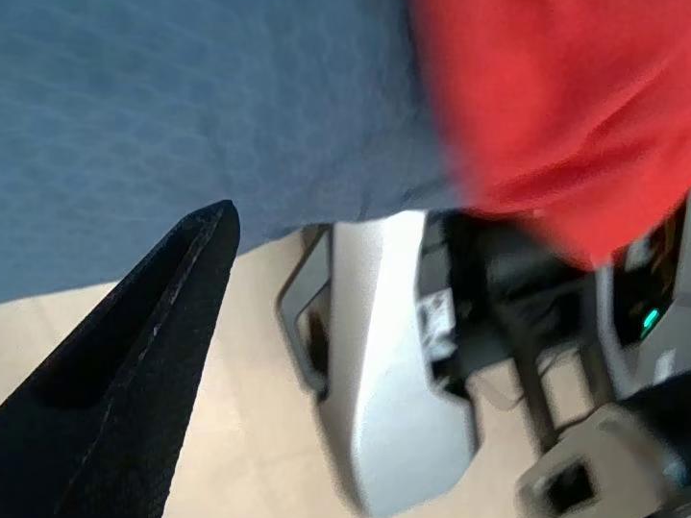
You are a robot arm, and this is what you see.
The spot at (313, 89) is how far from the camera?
Approximately 15.5 cm
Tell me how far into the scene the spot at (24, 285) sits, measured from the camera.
Approximately 20.0 cm
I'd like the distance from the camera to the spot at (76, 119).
Approximately 14.6 cm
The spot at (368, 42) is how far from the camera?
Approximately 15.2 cm
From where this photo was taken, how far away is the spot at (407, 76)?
Approximately 16.5 cm
